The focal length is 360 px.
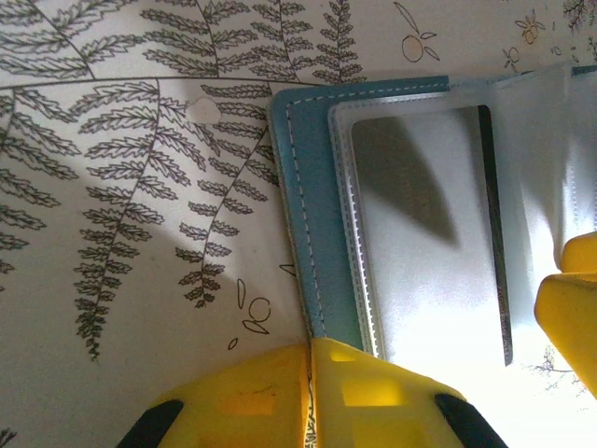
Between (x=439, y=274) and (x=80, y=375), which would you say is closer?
(x=80, y=375)

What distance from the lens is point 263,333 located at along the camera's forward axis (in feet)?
0.290

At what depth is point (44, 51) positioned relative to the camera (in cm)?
6.5

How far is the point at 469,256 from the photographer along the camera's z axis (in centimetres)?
11.4

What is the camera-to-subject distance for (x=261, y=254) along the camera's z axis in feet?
0.287

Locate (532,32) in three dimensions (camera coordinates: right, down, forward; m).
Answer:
(0.088, -0.074, 0.138)

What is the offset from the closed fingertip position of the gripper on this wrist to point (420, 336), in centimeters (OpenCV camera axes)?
(3.3, -0.1, 1.4)

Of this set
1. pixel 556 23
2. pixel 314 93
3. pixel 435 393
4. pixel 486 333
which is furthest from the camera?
pixel 556 23

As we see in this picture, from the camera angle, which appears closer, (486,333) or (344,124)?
(344,124)

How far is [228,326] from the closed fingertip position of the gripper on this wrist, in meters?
0.024

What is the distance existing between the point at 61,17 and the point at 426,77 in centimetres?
8.9

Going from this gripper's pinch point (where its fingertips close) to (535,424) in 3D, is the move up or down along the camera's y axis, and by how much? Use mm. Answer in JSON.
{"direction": "down", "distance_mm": 49}

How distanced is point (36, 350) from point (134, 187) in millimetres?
35

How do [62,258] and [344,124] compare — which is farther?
[344,124]

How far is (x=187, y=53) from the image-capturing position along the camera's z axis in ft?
0.253

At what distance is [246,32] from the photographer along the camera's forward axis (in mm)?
83

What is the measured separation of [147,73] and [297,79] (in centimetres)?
3.5

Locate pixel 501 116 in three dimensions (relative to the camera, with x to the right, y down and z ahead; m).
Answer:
(0.063, -0.034, 0.115)

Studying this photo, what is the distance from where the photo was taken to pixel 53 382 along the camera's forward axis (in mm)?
68

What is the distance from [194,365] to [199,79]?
63mm

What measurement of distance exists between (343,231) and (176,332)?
0.046m

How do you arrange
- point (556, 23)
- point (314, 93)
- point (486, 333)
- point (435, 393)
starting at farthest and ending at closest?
point (556, 23)
point (486, 333)
point (314, 93)
point (435, 393)

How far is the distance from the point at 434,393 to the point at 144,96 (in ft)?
0.260

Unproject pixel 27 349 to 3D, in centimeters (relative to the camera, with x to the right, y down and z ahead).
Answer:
(-5.0, 2.3, 6.6)

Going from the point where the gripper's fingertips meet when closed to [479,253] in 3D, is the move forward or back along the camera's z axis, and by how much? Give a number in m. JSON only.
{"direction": "forward", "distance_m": 0.022}

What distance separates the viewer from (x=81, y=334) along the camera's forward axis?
7.0 centimetres

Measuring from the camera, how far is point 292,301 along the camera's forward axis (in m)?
0.092
